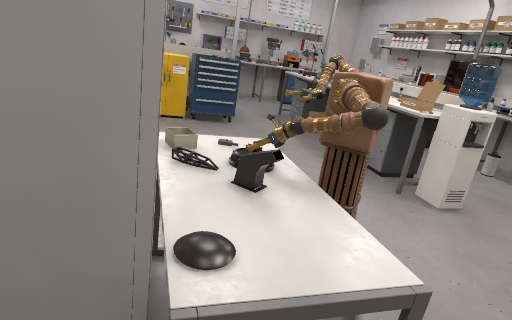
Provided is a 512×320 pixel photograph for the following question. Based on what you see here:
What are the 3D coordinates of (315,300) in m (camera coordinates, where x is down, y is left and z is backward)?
(0.297, -0.126, -0.717)

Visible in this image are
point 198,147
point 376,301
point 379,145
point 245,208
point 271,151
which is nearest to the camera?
point 376,301

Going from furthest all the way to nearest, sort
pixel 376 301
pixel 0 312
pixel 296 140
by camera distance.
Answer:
pixel 296 140 > pixel 376 301 > pixel 0 312

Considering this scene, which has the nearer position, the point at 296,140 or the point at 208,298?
the point at 208,298

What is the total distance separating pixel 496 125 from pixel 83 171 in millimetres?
5981

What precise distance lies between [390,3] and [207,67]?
488.8cm

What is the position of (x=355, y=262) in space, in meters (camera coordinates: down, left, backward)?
(0.264, -0.256, -0.872)

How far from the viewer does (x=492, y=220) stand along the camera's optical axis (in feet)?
10.637

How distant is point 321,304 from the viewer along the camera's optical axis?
0.711 metres

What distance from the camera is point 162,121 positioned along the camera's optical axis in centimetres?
488.5

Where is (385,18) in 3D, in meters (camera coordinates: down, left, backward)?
(-3.155, -2.887, -7.559)

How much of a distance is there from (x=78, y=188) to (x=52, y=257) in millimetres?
150

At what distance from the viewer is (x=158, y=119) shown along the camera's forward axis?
2.162ft

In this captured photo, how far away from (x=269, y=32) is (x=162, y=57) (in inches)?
311.36

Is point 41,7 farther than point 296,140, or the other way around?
point 296,140

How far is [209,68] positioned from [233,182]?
4.013m

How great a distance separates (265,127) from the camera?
551.1 cm

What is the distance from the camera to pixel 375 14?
7.896m

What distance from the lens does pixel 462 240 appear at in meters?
2.749

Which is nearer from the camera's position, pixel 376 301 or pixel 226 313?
pixel 226 313

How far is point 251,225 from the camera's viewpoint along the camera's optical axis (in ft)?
3.185

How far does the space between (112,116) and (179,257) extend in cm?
35.6

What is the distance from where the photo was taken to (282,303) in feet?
2.275
